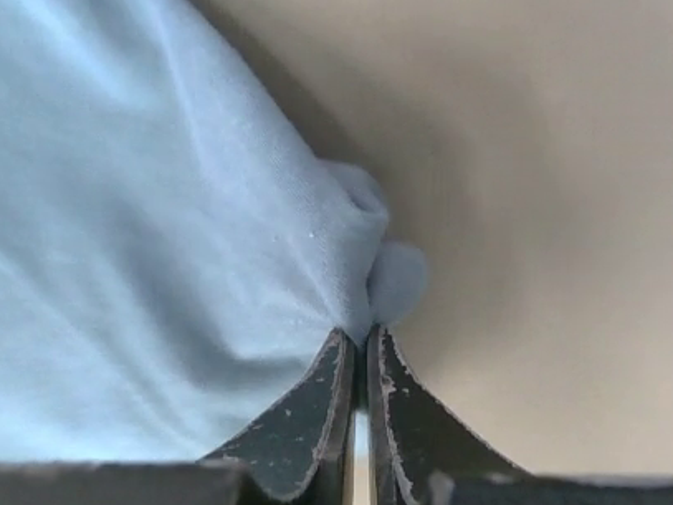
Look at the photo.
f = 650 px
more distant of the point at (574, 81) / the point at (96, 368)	The point at (96, 368)
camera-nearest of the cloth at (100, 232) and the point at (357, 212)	The point at (357, 212)
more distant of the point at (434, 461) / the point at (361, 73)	The point at (361, 73)
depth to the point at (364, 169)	18.0 centimeters
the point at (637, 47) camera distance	14.5 centimeters
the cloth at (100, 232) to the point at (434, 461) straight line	15.7 centimeters
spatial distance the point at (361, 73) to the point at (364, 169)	2.7 centimeters
